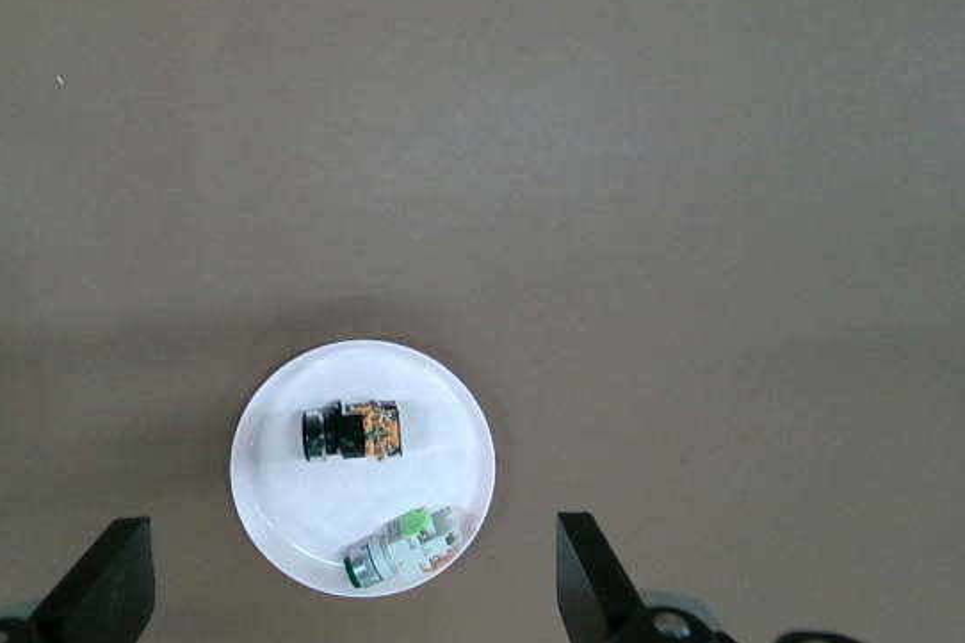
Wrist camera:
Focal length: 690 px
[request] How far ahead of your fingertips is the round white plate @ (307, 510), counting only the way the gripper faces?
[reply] approx. 31.7 centimetres
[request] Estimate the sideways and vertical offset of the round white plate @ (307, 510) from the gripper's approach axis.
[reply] 5.2 centimetres to the left / 14.6 centimetres down
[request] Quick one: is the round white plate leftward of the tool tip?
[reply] yes
